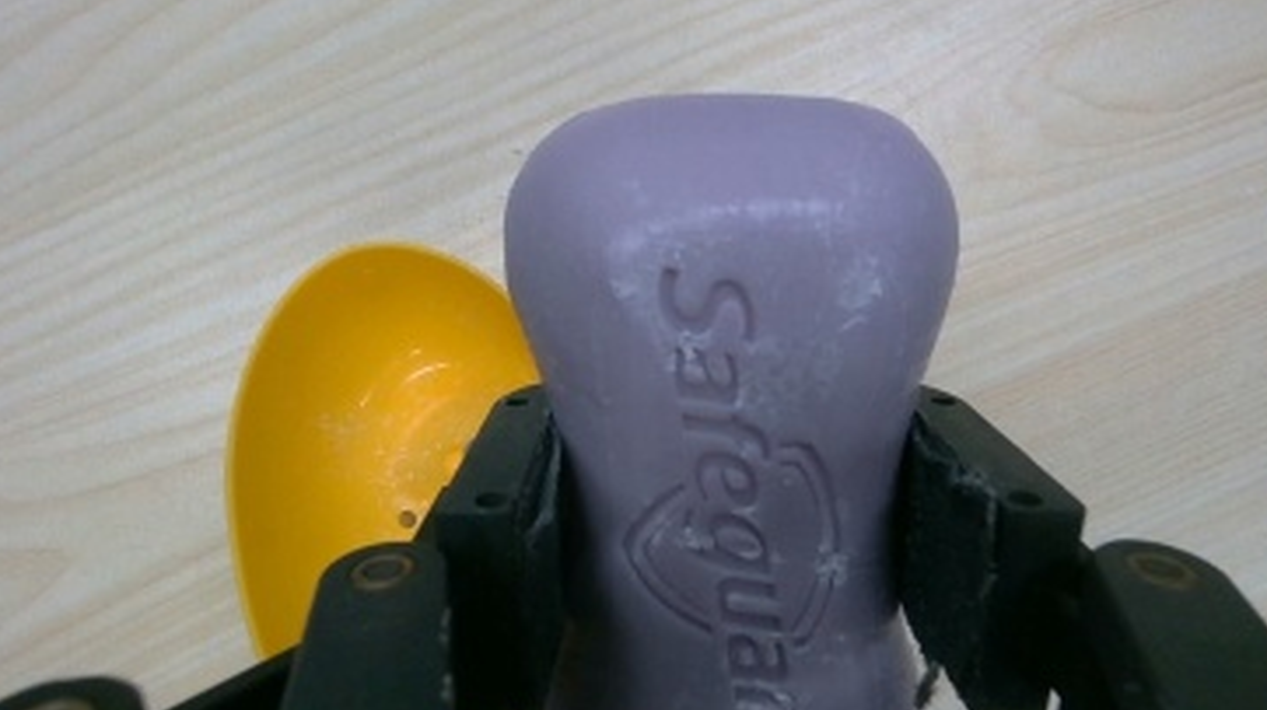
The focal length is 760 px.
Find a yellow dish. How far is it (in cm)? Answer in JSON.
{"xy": [355, 438], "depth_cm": 16.5}
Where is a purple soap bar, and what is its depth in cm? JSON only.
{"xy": [726, 438], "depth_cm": 6.9}
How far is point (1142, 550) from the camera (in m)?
0.068
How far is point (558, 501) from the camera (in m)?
0.081
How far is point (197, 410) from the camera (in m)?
0.195
